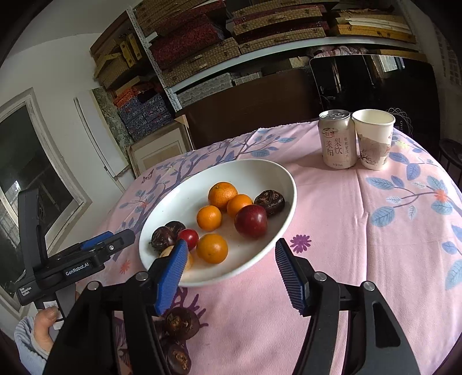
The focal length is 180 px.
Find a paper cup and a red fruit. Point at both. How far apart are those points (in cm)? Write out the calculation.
Paper cup: at (372, 124), depth ≈ 16.9 cm
Red fruit: at (251, 223), depth ≈ 19.9 cm
Offset across the image ≈ 21.2 cm
Depth offset = 19.9 − 16.9 = 3.0 cm
Straight-line distance = √(offset across the image² + depth offset²) = √(21.2² + 3.0²) = 21.4 cm
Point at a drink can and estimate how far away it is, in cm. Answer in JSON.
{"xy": [335, 125], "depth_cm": 21.5}
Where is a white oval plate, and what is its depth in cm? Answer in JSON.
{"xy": [252, 176], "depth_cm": 31.2}
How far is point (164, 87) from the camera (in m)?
0.997
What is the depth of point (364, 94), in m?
0.643
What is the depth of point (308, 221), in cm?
21.1
